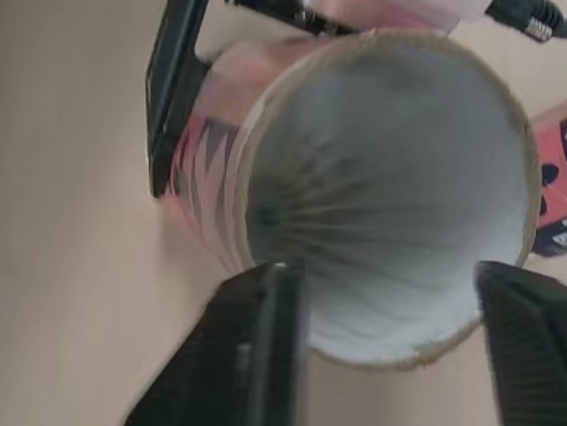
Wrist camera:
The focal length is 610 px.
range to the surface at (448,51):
12.5cm.
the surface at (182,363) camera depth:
7.2cm.
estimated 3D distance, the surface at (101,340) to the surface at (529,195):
15.8cm.
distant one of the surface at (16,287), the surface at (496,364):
The surface at (16,287).
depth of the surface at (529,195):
13.1cm.
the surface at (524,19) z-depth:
16.5cm.
